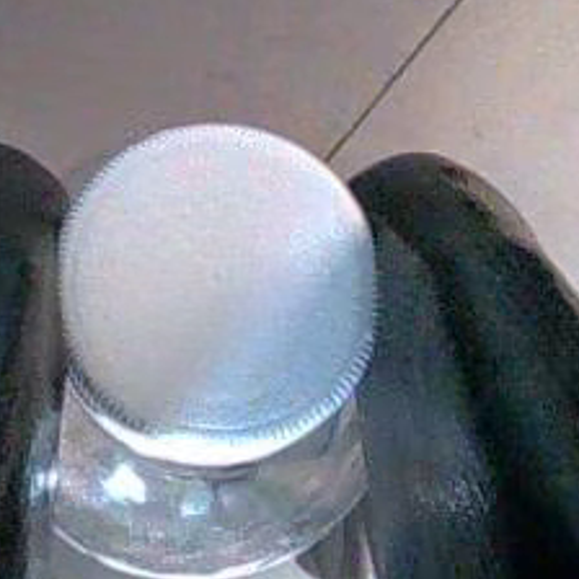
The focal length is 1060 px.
Suppose the camera sits at the origin with axes x right, y down, z forward. Where, in cm, is the pale round lid?
Answer:
(0.7, 1.0, 8.9)
